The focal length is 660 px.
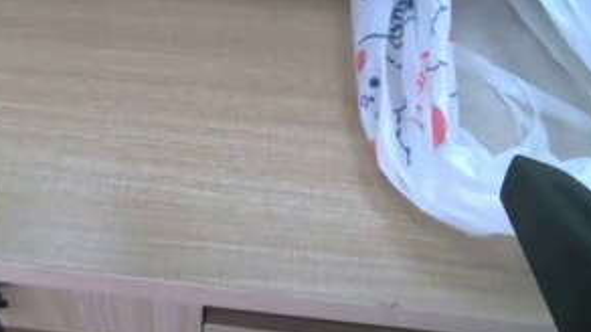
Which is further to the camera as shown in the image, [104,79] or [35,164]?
[104,79]

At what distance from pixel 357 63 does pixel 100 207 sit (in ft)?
0.684

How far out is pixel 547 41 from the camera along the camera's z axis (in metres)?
0.543

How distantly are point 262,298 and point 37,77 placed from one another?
0.772 ft

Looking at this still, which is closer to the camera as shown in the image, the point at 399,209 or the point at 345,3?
the point at 399,209

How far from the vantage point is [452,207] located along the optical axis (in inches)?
16.91

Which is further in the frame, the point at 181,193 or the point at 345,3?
the point at 345,3

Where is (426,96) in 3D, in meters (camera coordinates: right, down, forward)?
(0.079, -0.043, 0.443)

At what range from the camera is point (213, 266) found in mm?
409

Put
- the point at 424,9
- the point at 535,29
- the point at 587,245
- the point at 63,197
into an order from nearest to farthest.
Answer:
the point at 587,245, the point at 63,197, the point at 424,9, the point at 535,29

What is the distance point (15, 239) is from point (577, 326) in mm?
356

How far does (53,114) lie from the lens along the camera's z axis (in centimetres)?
45.6

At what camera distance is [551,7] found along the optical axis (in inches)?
19.95

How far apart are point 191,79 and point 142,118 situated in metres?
0.053

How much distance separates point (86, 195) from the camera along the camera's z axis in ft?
1.381

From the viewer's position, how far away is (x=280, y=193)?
0.451 metres

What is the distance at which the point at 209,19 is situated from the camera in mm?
541

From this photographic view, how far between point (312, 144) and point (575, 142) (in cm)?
17.2

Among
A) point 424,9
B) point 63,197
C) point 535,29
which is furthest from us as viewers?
point 535,29

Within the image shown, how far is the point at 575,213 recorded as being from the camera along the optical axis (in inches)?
4.71

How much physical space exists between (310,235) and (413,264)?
6.8cm

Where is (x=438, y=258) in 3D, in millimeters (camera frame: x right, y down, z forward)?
(89, 60, 446)

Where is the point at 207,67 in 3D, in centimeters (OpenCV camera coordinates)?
(-7.0, -7.5, 50.8)
